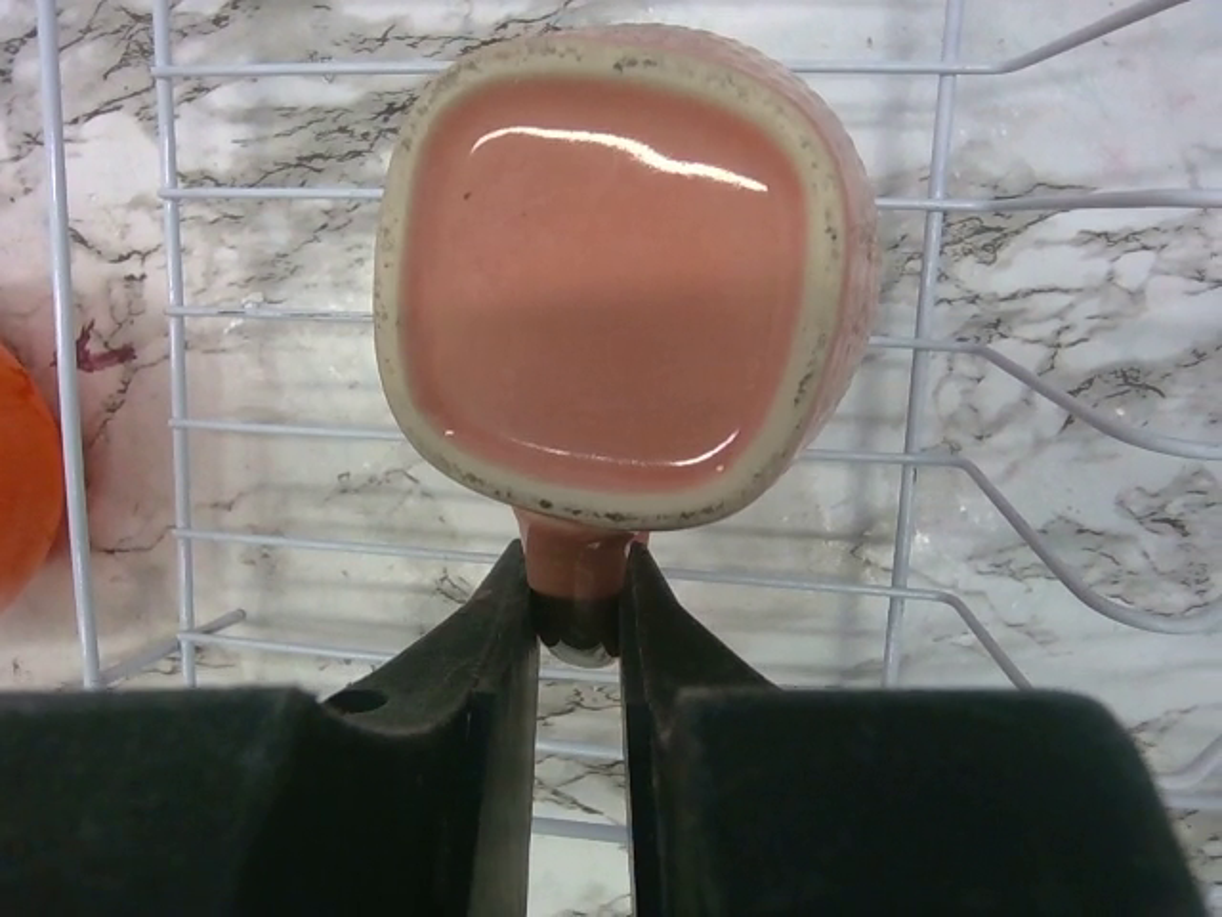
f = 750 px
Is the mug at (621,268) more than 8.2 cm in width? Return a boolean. False
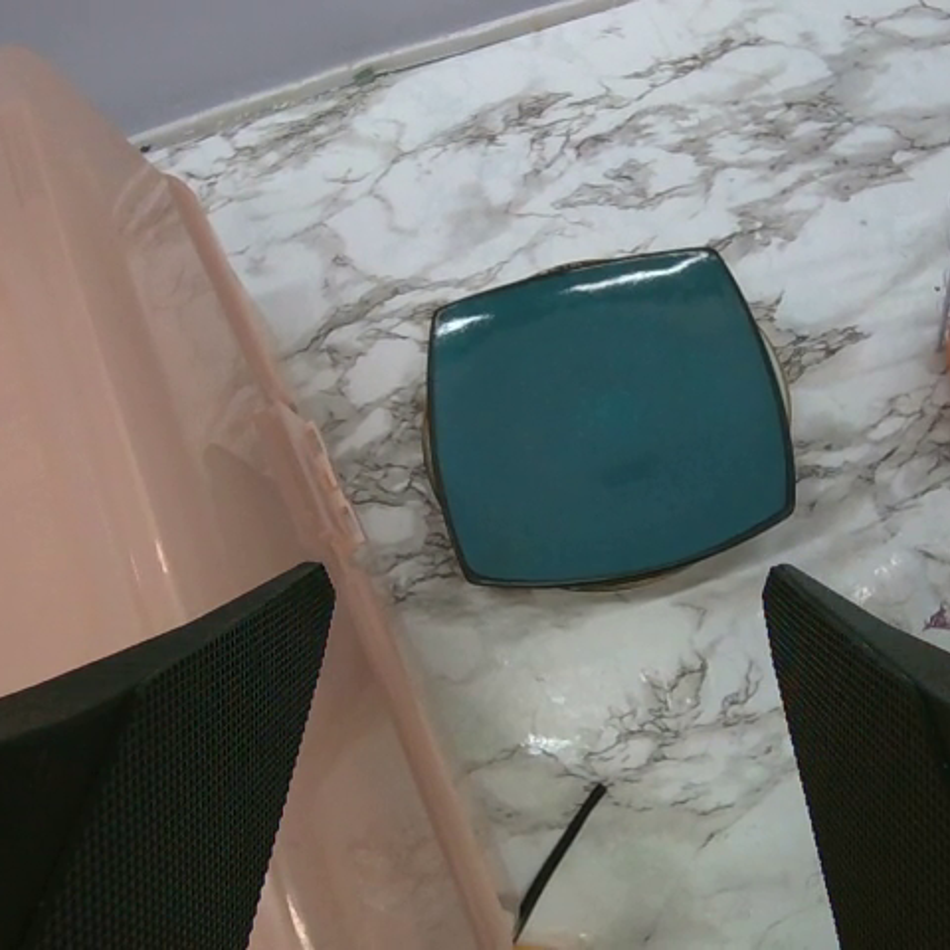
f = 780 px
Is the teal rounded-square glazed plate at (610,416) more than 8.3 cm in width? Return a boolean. True
